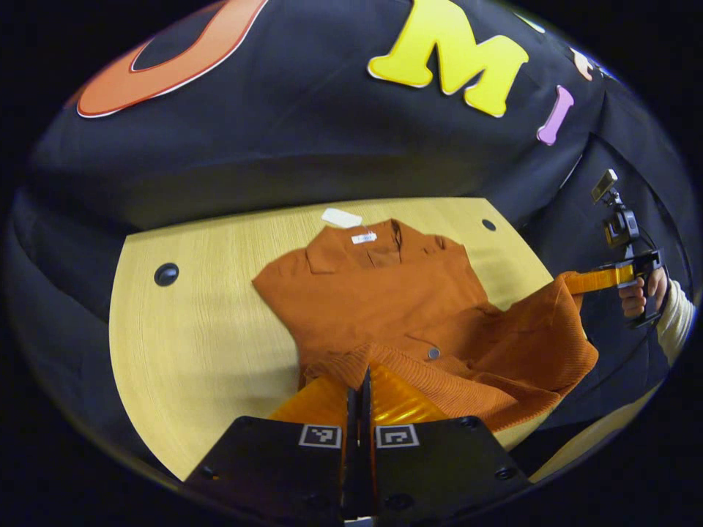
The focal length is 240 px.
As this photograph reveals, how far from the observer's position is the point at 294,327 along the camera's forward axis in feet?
0.87

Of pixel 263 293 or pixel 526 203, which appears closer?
pixel 263 293

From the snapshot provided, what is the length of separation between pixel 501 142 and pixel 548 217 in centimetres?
44.6

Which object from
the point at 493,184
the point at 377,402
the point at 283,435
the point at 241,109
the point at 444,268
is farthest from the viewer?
the point at 493,184

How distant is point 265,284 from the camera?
29.5 centimetres

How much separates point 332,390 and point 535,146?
31.03 inches

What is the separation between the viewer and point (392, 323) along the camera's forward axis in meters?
0.28

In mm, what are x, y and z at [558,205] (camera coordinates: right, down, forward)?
(744, -248, 576)

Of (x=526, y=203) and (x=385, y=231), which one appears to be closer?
(x=385, y=231)

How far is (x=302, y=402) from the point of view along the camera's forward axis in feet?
0.29

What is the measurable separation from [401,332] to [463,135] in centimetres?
42.8

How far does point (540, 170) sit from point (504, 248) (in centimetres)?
41.6

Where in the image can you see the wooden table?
(204, 344)

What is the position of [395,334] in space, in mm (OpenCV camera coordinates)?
(54, 100, 275)

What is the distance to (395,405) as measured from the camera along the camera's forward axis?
8.4 cm

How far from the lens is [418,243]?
1.262 ft

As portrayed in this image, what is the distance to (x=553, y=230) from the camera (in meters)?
0.61

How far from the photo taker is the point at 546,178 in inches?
21.09
